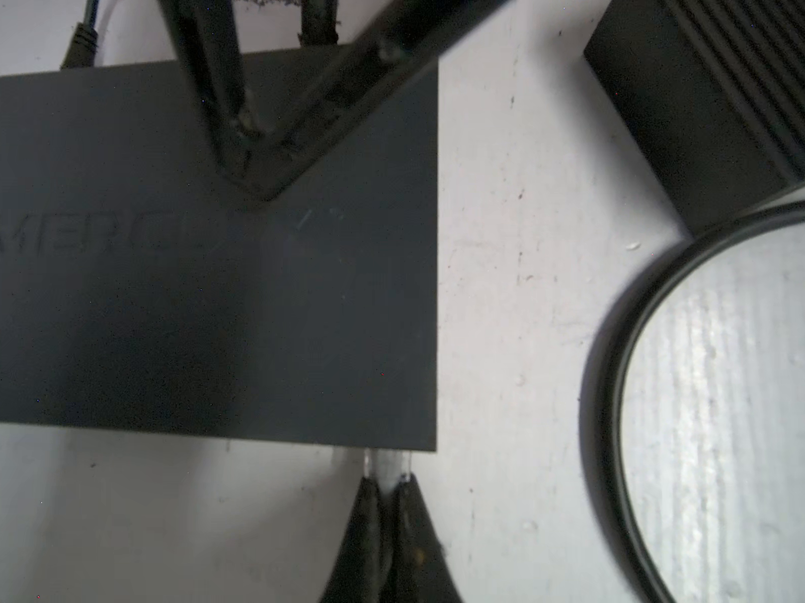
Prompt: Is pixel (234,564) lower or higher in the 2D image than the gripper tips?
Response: lower

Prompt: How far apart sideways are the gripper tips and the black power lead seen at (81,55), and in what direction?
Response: left: 12.0 cm

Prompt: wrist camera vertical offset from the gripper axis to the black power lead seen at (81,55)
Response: up: 10.7 cm

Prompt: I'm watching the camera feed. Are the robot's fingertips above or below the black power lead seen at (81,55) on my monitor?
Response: below

